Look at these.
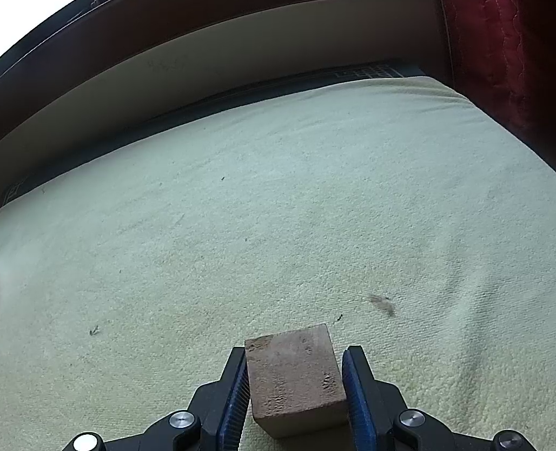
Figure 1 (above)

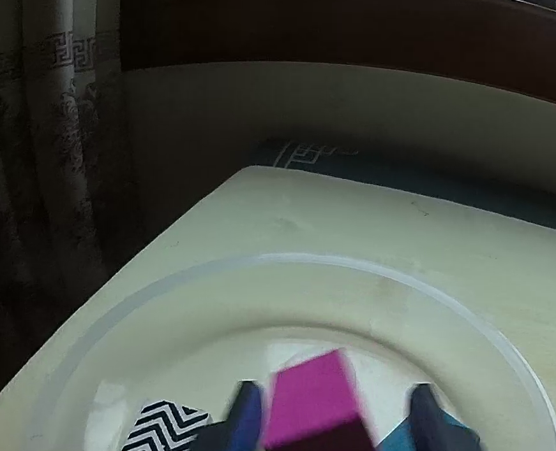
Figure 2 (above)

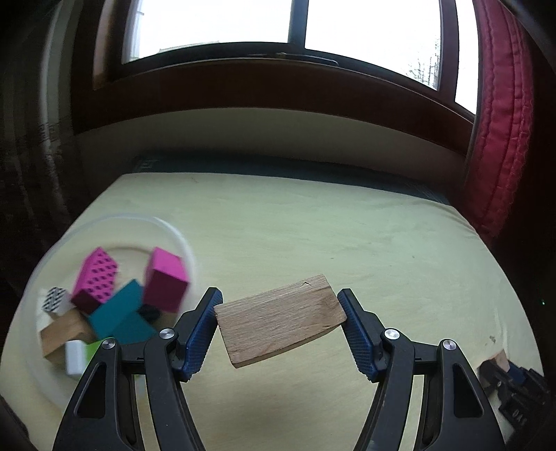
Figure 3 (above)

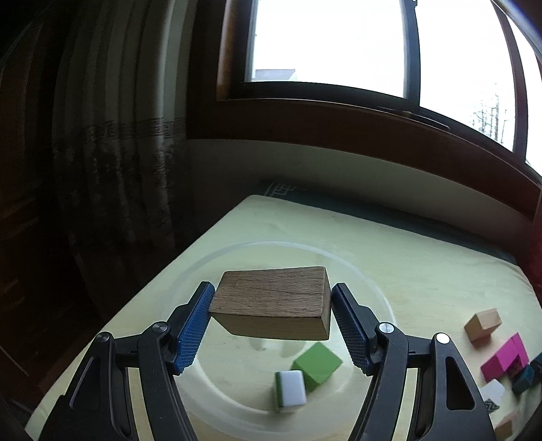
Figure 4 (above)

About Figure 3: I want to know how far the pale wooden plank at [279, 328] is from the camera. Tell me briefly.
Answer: Somewhere near 91mm.
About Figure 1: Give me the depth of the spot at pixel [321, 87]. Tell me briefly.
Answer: 440mm from the camera.
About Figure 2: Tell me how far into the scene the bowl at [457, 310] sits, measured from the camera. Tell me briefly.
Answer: About 183mm.
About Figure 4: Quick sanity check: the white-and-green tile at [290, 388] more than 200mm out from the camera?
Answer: no
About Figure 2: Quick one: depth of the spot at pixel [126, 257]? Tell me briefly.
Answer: The depth is 646mm.
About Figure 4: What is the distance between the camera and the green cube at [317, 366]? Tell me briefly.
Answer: I'd estimate 127mm.
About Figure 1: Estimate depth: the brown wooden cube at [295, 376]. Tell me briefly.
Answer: Roughly 105mm.
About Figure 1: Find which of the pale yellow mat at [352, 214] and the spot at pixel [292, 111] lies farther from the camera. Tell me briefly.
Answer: The spot at pixel [292, 111].
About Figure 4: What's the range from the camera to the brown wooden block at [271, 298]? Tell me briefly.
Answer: Looks like 93mm.
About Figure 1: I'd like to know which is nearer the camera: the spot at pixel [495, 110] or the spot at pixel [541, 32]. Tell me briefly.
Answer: The spot at pixel [541, 32] is nearer.
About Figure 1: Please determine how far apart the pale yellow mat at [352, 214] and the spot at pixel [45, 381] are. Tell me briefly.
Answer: About 251mm, straight-line.
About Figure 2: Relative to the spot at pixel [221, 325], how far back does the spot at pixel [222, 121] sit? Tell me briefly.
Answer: It's 332mm deeper.
